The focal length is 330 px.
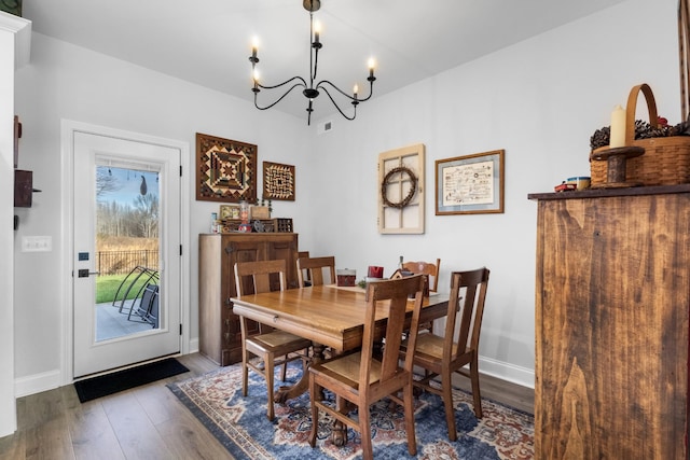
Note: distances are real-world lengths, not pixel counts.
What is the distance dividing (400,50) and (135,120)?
8.40 ft

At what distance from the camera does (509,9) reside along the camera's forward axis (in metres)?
2.41

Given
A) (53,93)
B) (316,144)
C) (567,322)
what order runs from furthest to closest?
(316,144) > (53,93) > (567,322)

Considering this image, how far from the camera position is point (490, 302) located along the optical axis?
9.97ft

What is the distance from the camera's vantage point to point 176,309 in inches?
136

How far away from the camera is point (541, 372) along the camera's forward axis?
1038mm

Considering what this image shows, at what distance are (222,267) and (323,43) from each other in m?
2.24

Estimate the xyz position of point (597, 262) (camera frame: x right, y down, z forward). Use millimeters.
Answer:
(723, 92, 955)

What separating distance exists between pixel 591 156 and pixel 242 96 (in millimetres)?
3722

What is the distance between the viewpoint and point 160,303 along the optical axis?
11.1ft

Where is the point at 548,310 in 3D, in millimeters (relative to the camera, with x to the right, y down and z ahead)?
(629, 250, 1034)

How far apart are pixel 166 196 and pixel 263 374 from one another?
2114 mm

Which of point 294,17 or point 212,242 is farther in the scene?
point 212,242

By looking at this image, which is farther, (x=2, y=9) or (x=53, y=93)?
(x=53, y=93)

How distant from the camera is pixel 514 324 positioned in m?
2.88

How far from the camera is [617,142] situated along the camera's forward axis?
0.97m

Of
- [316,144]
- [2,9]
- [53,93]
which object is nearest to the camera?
[2,9]

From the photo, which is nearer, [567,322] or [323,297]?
[567,322]

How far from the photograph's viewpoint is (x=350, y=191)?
423 cm

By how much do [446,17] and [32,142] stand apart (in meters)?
3.39

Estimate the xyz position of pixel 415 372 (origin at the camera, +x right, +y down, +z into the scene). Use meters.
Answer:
(0.65, 1.31, 3.08)

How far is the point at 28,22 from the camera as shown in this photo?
215 cm

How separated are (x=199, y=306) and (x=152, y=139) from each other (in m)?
1.77
